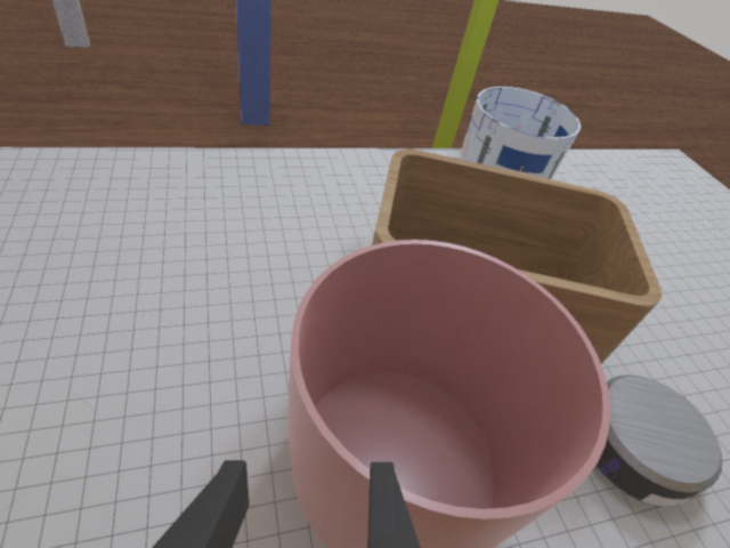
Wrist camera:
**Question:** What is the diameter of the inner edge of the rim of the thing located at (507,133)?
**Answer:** Approximately 114 millimetres.

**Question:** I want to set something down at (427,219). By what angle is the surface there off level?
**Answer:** Approximately 90°.

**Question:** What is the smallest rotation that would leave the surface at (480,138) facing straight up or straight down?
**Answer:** Approximately 89°.

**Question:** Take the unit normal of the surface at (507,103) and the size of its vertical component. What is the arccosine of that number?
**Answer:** Approximately 89°.

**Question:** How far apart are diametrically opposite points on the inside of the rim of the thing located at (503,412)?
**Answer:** Approximately 142 millimetres.

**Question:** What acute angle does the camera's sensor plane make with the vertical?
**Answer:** Approximately 45°.

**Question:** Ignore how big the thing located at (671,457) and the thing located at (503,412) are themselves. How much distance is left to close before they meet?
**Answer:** Approximately 68 millimetres.

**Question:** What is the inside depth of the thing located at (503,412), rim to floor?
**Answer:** Approximately 126 millimetres.

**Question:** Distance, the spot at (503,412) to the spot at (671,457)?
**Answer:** Approximately 113 millimetres.

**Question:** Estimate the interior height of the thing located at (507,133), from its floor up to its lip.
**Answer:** Approximately 86 millimetres.

